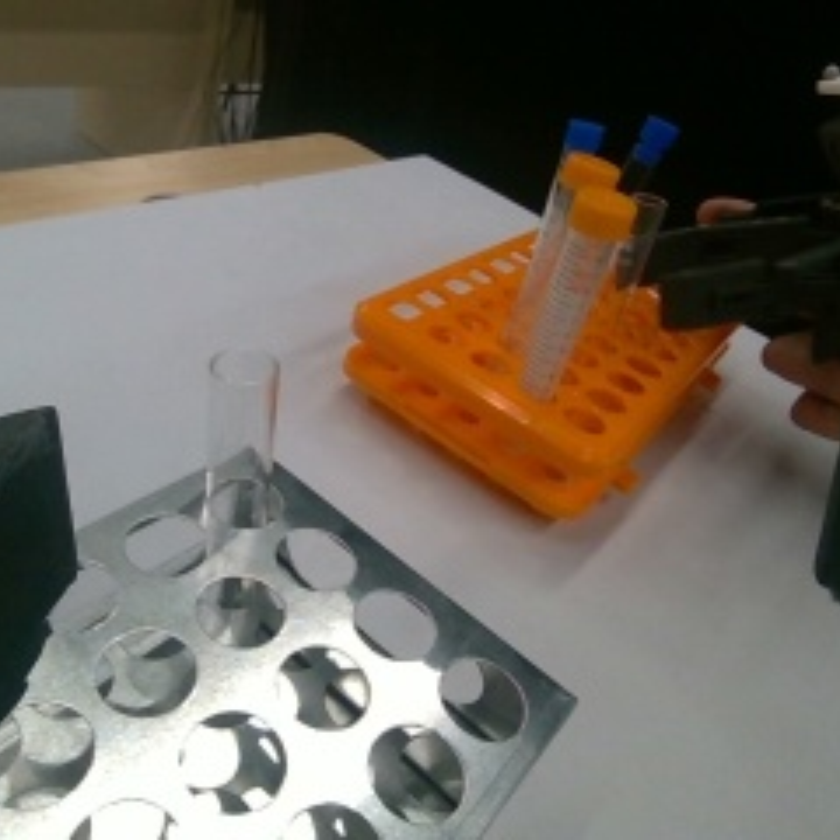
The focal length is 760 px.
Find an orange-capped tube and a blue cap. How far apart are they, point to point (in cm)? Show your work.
Orange-capped tube: pixel (603, 211), depth ≈ 25.0 cm
Blue cap: pixel (582, 134), depth ≈ 34.7 cm
Gap in the image plane ≈ 6.5 cm
Depth gap = 34.7 - 25.0 = 9.7 cm
Straight-line distance = √(gap in the image plane² + depth gap²) = √(6.5² + 9.7²) = 11.7 cm
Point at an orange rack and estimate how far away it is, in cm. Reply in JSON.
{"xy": [432, 365], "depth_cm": 30.9}
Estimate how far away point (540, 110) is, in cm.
122.3
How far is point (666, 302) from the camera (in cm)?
30.5
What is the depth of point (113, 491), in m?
0.275
